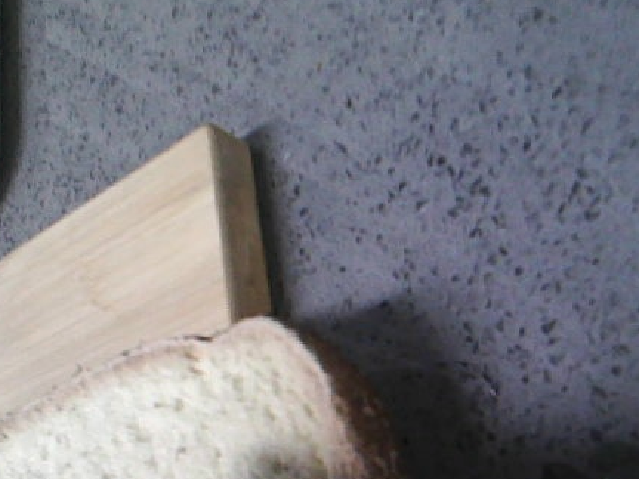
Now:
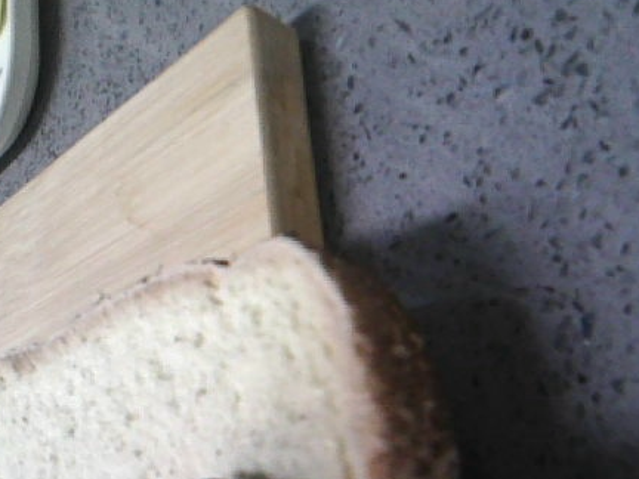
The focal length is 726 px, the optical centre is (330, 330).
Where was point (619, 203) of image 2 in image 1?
[515, 296]
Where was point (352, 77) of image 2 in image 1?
[298, 186]
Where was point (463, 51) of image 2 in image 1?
[391, 170]
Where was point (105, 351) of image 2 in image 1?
[82, 418]
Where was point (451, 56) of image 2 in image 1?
[381, 174]
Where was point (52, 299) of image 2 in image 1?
[13, 374]
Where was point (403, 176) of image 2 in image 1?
[342, 269]
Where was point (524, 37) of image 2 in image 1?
[439, 163]
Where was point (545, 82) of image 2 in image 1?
[456, 199]
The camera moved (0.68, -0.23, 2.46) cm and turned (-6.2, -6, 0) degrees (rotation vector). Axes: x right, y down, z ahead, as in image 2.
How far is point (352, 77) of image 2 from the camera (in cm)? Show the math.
Match in image 1: (298, 186)
Lens distortion: small
Without the rotation = (298, 186) rotated by (6.2, 6, 0) degrees = (374, 102)
Parallax in y = 102 − 77 = 25 px
Pixels from centre = 102 − 330 = -228 px
Depth = (focal length × move down − pixels from centre × move ahead) ÷ parallax = (726 × (-0.23) − (-228) × 2.46) ÷ 25 = (-166.98 − (-560.88)) ÷ 25 = 393.9 ÷ 25 = 15.8 cm
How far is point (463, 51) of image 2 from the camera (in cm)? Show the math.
Match in image 1: (391, 170)
Lens distortion: small
Without the rotation = (391, 170) rotated by (6.2, 6, 0) degrees = (472, 82)
Parallax in y = 82 − 51 = 31 px
Pixels from centre = 82 − 330 = -248 px
Depth = (focal length × move down − pixels from centre × move ahead) ÷ parallax = (726 × (-0.23) − (-248) × 2.46) ÷ 31 = (-166.98 − (-610.08)) ÷ 31 = 443.1 ÷ 31 = 14.3 cm
